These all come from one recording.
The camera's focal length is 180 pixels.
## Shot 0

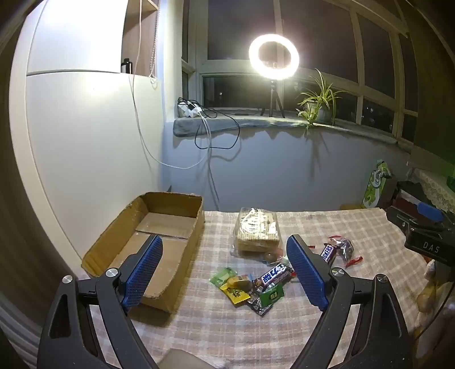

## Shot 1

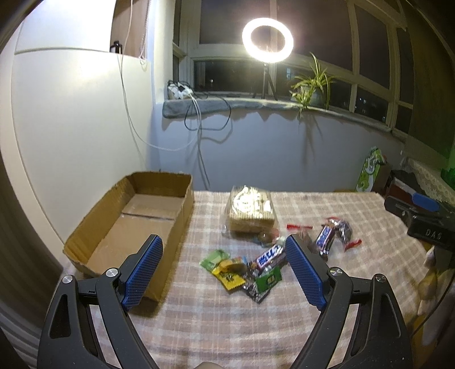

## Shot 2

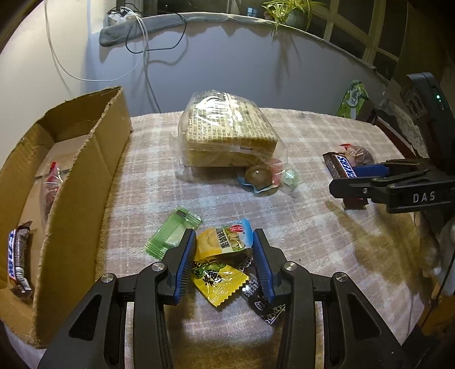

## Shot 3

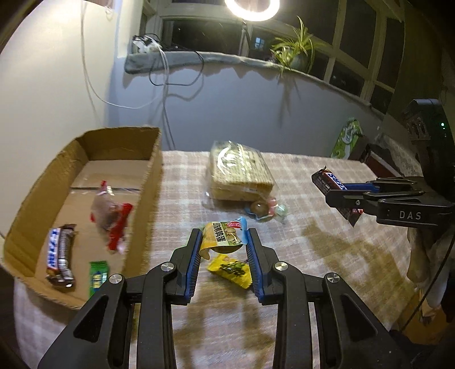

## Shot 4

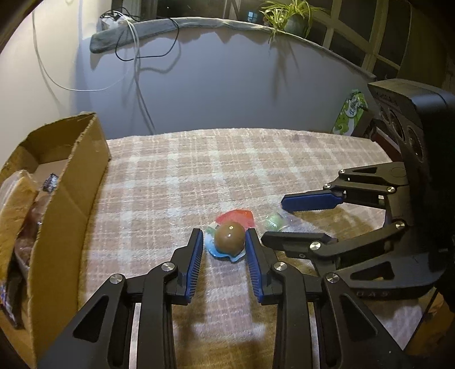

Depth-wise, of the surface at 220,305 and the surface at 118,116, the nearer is the surface at 220,305.
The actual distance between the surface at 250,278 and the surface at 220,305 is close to 3.1cm.
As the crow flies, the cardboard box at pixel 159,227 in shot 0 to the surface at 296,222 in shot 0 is 33.3cm.
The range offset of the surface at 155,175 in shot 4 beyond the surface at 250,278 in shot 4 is 5.4cm.
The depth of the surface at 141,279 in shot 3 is 6.9cm.
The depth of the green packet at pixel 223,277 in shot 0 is 27.6cm.
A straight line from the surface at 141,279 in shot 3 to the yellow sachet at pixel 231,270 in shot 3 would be 11.2cm long.
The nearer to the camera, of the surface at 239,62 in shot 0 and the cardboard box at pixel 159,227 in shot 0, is the cardboard box at pixel 159,227 in shot 0.
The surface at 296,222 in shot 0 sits 40.6cm from the camera.
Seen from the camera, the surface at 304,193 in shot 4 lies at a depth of 15.1cm.
